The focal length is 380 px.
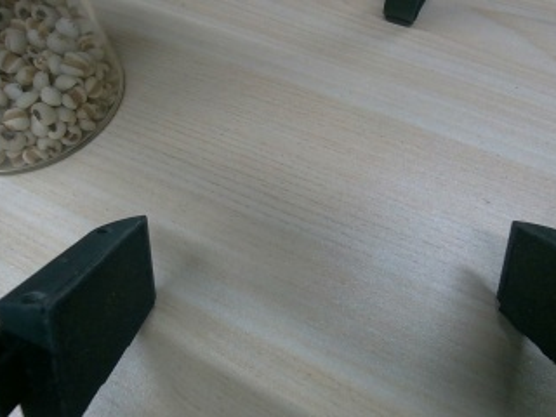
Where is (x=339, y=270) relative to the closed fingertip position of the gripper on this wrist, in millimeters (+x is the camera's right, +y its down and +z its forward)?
(4, 10, -11)

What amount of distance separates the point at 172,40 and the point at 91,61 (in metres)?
0.039

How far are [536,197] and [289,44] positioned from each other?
99 mm

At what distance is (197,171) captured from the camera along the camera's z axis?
0.117 metres

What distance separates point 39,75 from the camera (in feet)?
0.357

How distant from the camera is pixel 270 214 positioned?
11.0 cm

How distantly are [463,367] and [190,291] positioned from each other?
0.231 ft

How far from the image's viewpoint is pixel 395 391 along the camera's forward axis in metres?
0.087

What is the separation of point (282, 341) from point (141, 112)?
0.289 ft

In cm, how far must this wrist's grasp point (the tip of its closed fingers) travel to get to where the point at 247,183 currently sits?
2.6

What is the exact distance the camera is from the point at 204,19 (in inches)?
5.93

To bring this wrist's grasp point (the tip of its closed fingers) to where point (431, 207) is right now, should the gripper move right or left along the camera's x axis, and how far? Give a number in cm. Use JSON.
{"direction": "right", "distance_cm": 3.3}

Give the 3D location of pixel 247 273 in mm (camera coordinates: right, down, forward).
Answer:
(-8, 17, 102)

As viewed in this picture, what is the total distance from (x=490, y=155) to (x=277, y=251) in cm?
7.4

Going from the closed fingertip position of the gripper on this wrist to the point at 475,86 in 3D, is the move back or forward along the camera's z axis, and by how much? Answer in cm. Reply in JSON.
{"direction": "forward", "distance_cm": 1.8}

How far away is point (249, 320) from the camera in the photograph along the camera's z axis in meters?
0.096

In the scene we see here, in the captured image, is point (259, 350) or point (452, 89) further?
point (452, 89)

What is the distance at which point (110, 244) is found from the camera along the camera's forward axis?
0.226ft

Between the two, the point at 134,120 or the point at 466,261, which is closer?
the point at 466,261

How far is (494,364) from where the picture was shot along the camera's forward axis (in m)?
0.089

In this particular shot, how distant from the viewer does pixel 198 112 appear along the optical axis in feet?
0.420

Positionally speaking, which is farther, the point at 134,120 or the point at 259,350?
the point at 134,120

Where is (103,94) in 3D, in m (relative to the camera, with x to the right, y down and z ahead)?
(-0.056, -0.036, 0.122)

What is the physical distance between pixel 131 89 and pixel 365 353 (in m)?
0.115

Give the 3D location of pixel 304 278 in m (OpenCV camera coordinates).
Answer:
(0.007, 0.019, 0.100)
